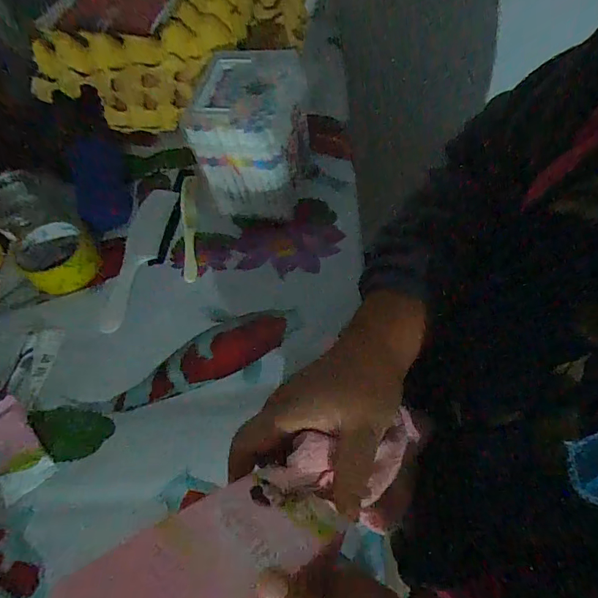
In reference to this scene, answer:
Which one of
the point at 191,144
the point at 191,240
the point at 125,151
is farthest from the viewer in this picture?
the point at 125,151

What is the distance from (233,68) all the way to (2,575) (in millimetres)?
576

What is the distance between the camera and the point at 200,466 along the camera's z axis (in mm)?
402

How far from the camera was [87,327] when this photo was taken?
51.7 cm

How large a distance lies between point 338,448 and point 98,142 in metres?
0.601

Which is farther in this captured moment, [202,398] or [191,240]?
[191,240]

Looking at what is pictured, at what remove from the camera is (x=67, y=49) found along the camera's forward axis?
1.918ft

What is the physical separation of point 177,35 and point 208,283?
33.1 cm

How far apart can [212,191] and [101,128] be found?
24.1cm

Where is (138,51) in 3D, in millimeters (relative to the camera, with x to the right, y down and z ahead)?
(-208, -320, 566)

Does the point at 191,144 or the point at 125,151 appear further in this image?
the point at 125,151

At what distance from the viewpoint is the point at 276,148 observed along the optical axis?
18.52 inches

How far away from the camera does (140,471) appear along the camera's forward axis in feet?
1.342

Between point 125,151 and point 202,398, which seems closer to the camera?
point 202,398

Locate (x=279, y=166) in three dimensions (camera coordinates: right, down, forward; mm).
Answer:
(-23, -154, 494)

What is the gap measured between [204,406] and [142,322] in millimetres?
146

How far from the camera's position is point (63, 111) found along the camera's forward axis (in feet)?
2.063

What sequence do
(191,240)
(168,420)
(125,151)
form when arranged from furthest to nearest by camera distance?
(125,151)
(191,240)
(168,420)

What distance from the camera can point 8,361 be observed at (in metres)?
0.496

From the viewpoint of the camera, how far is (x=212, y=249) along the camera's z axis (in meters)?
0.550

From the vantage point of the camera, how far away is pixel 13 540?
394 millimetres

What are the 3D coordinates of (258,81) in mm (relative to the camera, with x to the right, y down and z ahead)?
(-46, -249, 490)

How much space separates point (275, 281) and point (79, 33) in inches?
16.28
